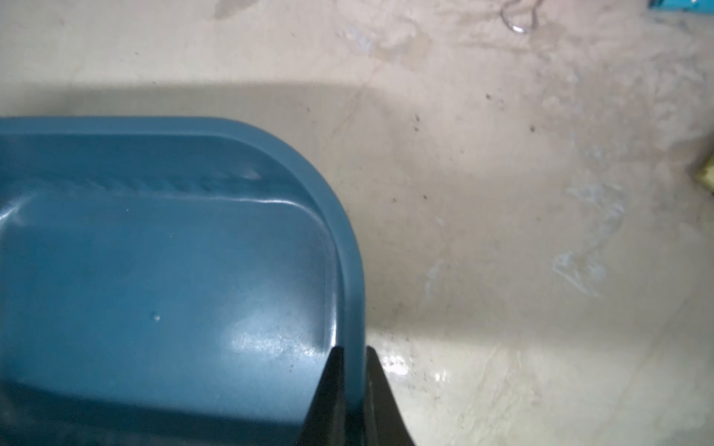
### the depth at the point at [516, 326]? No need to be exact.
0.14 m

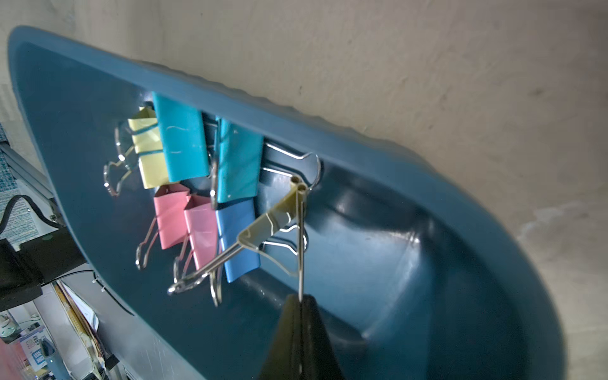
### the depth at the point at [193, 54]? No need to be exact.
0.14 m

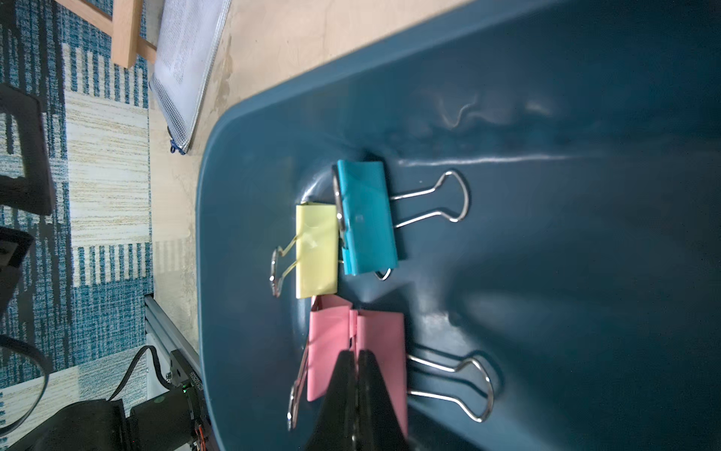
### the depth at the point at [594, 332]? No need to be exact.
0.08 m

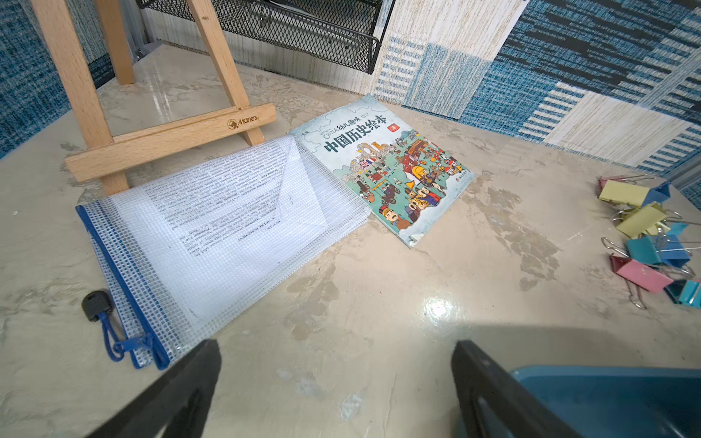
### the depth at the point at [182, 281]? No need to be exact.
0.20 m

